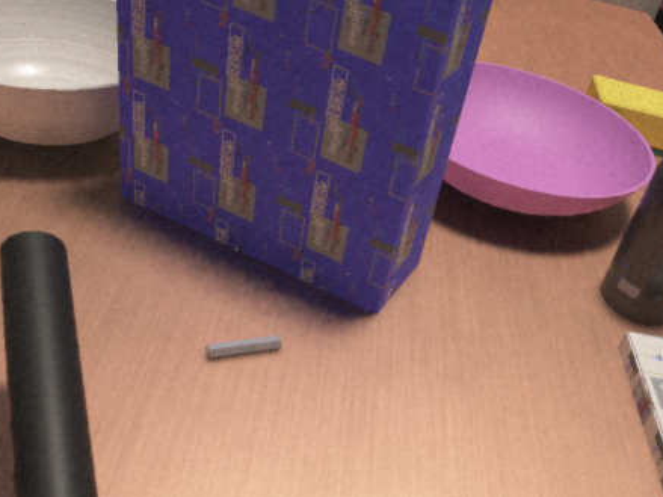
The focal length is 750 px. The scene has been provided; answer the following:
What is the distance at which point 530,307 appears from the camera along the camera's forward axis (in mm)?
419

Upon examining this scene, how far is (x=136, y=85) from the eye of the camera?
15.71 inches

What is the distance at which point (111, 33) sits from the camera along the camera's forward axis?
530 millimetres

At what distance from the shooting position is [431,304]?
0.407 meters

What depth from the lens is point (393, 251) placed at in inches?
14.55

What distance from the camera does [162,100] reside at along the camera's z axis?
1.298ft

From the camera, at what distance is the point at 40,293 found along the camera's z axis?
26.7 cm

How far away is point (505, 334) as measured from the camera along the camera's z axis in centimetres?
39.6

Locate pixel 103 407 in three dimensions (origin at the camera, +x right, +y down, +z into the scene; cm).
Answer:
(-9.2, 6.6, 32.0)

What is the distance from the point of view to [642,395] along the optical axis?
360mm
